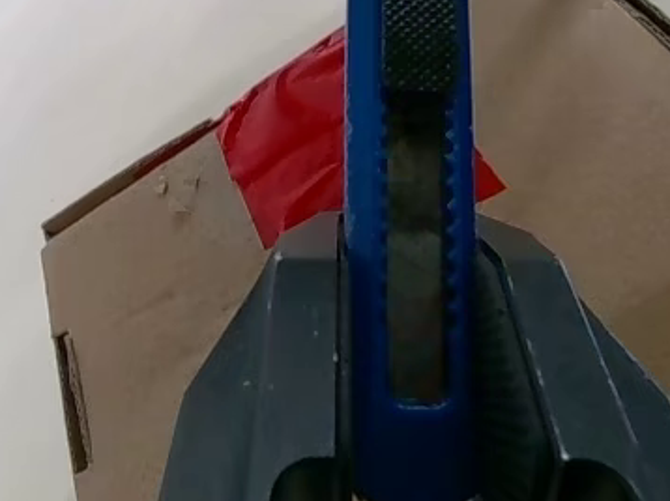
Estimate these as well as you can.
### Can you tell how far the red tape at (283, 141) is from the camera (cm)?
Close to 17.2 cm.

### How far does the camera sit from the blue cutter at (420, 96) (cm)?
It's roughly 8.5 cm from the lens.

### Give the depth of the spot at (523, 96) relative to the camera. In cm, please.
The camera is 15.7 cm from the spot at (523, 96).

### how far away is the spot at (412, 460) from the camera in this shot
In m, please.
It's about 0.075 m away.

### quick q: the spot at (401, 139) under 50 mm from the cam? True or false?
False.

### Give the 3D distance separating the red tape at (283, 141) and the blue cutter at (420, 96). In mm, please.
I get 90 mm.

